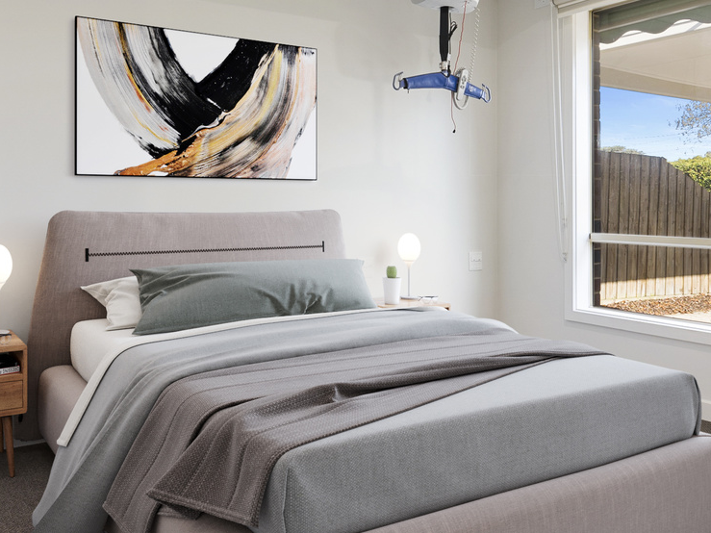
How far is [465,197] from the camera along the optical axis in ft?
15.8

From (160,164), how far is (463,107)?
2.17 m

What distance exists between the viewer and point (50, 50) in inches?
125

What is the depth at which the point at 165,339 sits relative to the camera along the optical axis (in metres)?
2.65

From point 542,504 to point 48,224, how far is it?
2.44 meters

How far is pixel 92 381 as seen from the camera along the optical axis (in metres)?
2.42

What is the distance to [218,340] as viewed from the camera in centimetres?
256

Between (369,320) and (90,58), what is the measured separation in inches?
72.3

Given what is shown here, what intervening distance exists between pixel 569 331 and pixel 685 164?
120 centimetres

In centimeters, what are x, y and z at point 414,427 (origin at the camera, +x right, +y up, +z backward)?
(13, -39, -181)

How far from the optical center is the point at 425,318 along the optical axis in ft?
9.72

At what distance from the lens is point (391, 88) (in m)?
4.40

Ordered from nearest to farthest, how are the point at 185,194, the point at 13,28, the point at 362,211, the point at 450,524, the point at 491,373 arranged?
the point at 450,524
the point at 491,373
the point at 13,28
the point at 185,194
the point at 362,211

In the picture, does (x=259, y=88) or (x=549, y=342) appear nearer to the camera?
(x=549, y=342)

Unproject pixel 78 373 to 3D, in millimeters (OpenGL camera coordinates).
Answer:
(-1205, -461, -2984)

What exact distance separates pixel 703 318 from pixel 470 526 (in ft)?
9.68

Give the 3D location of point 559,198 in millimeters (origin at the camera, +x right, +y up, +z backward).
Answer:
(1252, 440, -4601)

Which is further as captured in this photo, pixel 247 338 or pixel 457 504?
pixel 247 338

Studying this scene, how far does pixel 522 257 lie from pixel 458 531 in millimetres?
3303

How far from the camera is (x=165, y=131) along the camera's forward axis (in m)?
3.51

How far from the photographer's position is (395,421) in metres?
1.84

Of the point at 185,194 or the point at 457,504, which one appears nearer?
the point at 457,504

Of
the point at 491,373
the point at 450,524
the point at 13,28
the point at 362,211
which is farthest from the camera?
the point at 362,211
